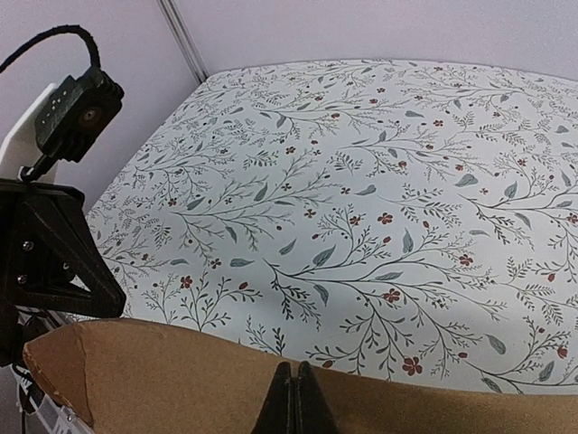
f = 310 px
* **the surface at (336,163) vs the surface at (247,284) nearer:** the surface at (247,284)
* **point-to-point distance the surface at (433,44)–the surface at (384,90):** 18 cm
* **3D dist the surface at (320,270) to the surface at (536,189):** 29 cm
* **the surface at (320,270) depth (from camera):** 33 cm
